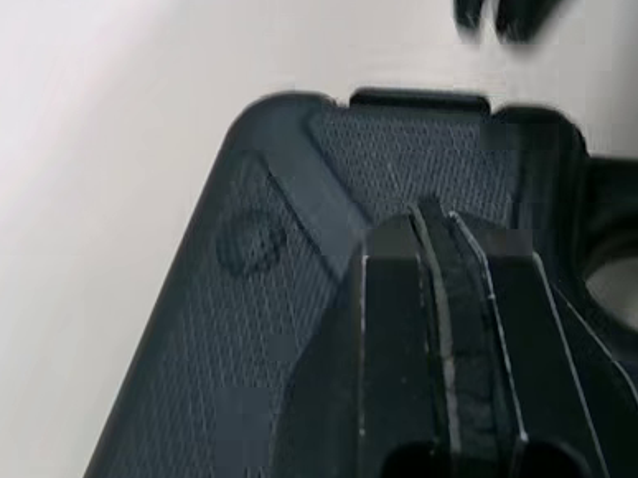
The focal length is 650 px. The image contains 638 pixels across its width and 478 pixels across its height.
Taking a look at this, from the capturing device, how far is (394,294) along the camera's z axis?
0.065 m

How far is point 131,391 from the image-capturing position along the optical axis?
0.112 meters

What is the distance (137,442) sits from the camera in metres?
0.107

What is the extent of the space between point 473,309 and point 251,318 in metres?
0.054

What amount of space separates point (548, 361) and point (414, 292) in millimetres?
15

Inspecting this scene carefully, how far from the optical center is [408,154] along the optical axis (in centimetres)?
11.5

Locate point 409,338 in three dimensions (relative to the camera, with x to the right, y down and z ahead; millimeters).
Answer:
(8, 9, 60)

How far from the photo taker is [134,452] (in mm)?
106

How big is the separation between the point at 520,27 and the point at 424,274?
0.067 m

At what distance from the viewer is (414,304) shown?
0.064 m

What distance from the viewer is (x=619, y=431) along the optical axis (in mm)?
54

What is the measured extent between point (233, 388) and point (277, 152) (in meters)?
0.045

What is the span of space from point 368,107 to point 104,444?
0.074m

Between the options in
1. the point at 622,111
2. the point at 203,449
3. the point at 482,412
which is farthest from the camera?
the point at 622,111

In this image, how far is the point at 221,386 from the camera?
0.347 feet

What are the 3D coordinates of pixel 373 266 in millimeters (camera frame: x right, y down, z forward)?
(6, 3, 70)

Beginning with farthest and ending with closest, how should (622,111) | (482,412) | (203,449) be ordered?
(622,111), (203,449), (482,412)

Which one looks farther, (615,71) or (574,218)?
(615,71)

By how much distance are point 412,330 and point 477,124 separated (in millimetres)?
63

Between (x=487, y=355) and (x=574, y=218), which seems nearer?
(x=487, y=355)

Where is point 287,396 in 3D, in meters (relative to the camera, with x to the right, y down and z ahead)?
(-0.003, 0.015, 0.065)

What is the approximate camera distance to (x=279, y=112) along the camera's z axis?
129 mm

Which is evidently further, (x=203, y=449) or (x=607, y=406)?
(x=203, y=449)
